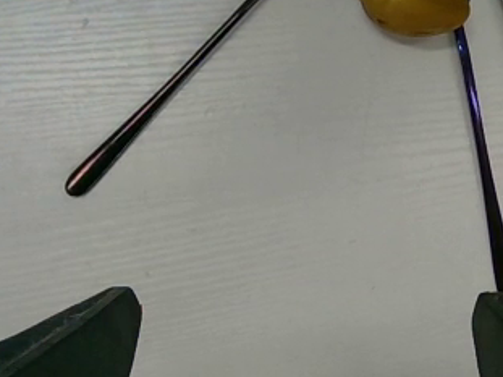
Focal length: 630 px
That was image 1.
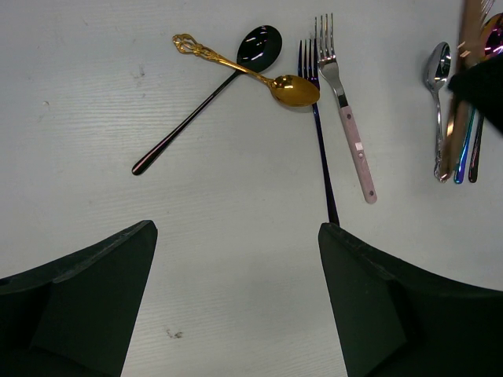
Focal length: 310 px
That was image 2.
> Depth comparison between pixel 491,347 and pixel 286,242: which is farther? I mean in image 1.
Pixel 286,242.
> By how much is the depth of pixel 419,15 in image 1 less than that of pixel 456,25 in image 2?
7.3 centimetres.
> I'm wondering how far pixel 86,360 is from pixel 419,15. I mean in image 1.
24.2 centimetres.
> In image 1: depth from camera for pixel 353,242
31.5 centimetres.
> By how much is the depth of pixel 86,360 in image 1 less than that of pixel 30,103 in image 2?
17.0 centimetres.
